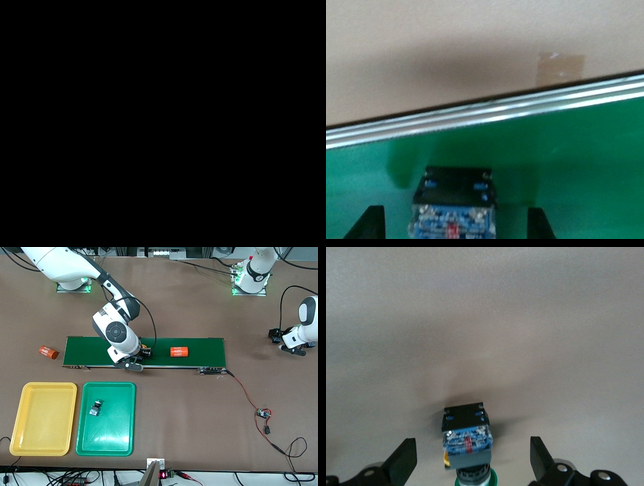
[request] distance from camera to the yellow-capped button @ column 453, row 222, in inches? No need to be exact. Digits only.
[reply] 5
